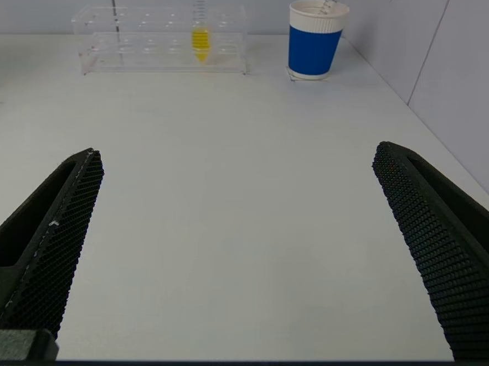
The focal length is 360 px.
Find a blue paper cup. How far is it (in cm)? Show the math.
Location: (314, 27)
Opposite edges: (317, 79), (319, 0)
Apparent size = √((319 - 317)² + (79 - 0)²) = 79 px
Real size ≈ 10.8 cm
Depth = focal length · real size / apparent size = 360 · 10.8 / 79 = 49.2 cm
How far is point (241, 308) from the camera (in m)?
0.23
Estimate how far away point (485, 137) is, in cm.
32.7
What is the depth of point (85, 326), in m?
0.22
